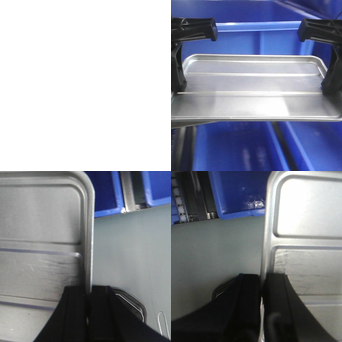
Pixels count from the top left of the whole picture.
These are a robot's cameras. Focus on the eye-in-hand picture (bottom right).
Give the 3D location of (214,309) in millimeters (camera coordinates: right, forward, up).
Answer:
(-18, 75, -22)

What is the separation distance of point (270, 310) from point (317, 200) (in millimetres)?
80

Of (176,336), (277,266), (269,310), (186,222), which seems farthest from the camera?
(186,222)

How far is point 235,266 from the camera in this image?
961 millimetres

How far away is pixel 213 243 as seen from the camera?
0.930m

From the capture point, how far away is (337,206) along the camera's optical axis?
0.119 meters

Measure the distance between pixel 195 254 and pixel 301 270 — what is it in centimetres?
86.6

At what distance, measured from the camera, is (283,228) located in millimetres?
119

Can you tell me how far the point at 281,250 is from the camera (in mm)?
124

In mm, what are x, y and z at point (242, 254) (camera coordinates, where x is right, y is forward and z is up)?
(-77, 959, 13)

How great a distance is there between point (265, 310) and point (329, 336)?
0.033 m

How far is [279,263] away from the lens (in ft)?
0.418

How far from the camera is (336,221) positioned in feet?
0.402

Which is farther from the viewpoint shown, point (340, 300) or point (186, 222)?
point (186, 222)

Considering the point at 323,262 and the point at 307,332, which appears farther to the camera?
the point at 323,262

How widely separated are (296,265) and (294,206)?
1.69 inches

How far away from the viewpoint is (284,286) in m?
0.100
